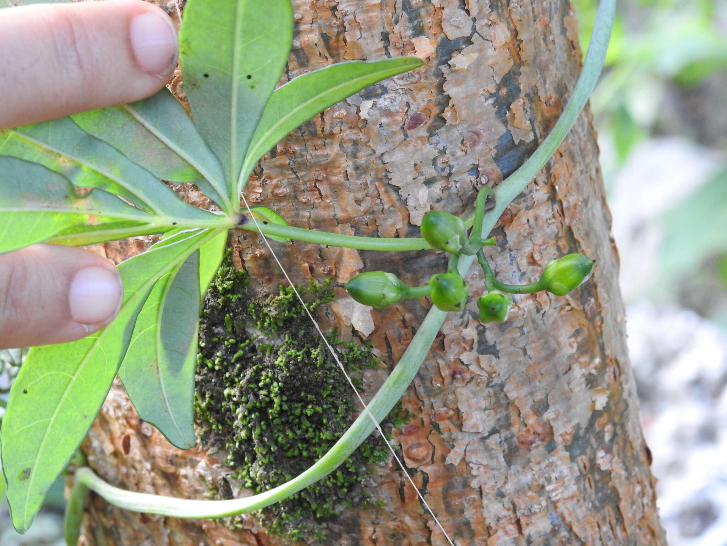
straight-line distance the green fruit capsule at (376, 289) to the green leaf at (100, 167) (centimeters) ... 5.0
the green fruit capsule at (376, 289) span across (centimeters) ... 0.6
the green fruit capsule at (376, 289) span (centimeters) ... 1.0
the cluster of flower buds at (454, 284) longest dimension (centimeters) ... 4.2
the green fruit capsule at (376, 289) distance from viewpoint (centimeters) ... 15.8
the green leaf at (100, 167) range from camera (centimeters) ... 15.1
